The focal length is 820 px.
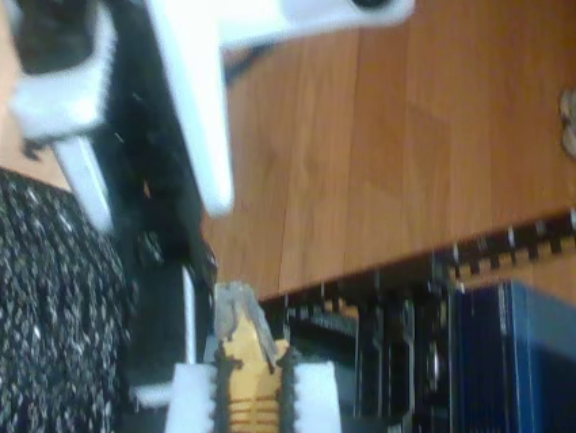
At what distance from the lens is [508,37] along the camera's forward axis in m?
3.159

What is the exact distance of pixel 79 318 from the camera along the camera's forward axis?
0.569 m

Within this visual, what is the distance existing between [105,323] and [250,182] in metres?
1.494

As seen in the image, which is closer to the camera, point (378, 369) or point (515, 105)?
point (378, 369)

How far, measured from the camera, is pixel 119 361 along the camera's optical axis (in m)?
0.582

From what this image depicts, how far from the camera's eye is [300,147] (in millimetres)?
2227

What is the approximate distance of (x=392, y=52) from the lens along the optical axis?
262.5cm

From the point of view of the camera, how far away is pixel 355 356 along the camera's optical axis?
0.649 m

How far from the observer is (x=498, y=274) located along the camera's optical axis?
22.86 inches

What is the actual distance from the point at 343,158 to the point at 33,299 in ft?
6.016

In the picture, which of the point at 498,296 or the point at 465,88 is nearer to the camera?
the point at 498,296

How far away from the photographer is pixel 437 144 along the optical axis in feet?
8.751

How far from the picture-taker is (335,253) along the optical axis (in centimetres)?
221.8

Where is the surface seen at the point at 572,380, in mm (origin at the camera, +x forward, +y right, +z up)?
(563, 190, -110)

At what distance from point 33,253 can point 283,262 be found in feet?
5.026

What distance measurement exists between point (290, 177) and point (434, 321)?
1.606 meters

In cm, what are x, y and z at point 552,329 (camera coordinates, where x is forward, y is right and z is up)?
(56.3, 17.7, -7.5)

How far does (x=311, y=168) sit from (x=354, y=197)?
0.564 feet

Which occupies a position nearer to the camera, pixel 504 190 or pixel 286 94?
pixel 286 94

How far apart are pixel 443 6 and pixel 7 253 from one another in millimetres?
2586

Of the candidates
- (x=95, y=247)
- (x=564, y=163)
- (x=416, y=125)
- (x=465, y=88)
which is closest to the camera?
(x=95, y=247)

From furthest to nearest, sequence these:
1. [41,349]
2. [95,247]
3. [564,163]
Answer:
[564,163], [95,247], [41,349]

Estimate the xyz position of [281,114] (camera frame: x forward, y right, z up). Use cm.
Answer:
(220.8, -1.8, 27.3)
